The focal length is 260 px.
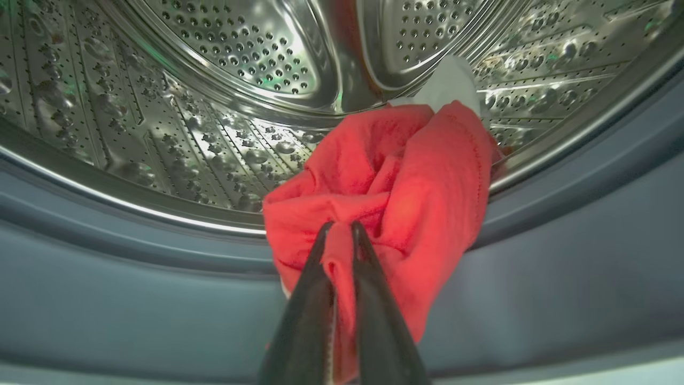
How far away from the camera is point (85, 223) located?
0.15 m

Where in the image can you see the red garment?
(406, 176)

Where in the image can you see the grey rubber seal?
(134, 299)

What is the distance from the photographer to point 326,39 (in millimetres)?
325

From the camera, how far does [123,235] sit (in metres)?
0.15

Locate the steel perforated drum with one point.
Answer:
(214,80)

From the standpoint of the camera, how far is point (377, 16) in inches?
12.17

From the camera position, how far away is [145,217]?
0.17 metres

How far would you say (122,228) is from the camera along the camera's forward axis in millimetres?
148

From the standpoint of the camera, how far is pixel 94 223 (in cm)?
15.1
